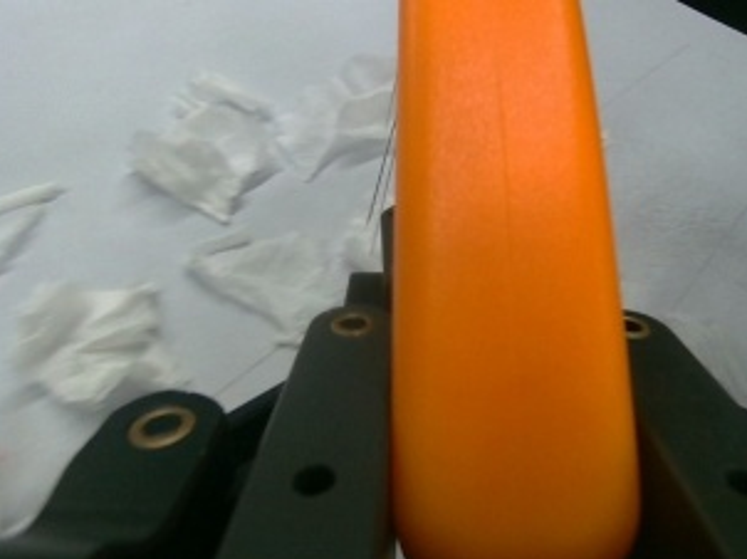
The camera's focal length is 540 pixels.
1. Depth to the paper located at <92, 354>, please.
16.2 centimetres
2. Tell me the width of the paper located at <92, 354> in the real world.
4.2 centimetres
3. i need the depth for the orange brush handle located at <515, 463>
6.0 centimetres
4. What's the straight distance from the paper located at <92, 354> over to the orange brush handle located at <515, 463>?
15.1 centimetres
